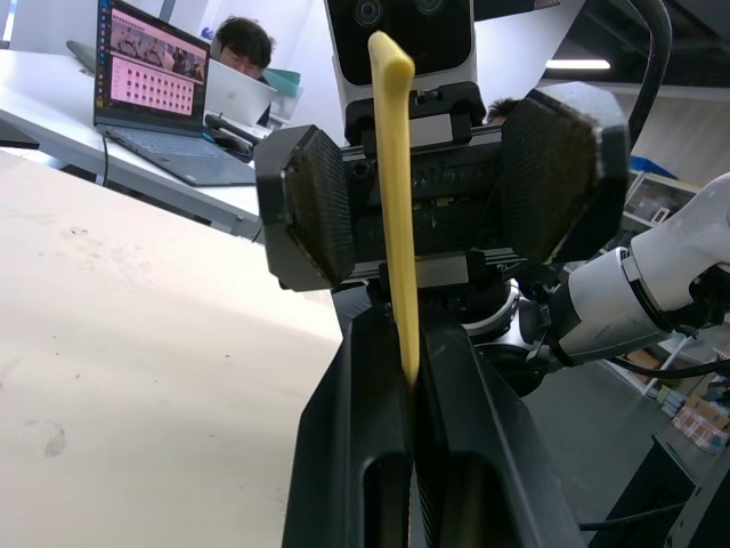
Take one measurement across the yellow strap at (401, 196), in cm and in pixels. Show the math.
Actual size ~ 5.0 cm
Edges: (389, 37), (416, 379)
Size in the image = sqrt((416 - 389)**2 + (379 - 37)**2) = 343 px
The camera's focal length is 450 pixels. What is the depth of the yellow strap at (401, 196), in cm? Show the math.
Depth = focal length * actual size / size in the image = 450 * 5.0 / 343 = 6.6 cm
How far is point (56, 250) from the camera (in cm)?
39.7
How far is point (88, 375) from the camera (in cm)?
28.8
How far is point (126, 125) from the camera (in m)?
0.898
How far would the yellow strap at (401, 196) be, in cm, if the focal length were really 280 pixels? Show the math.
Depth = focal length * actual size / size in the image = 280 * 5.0 / 343 = 4.1 cm
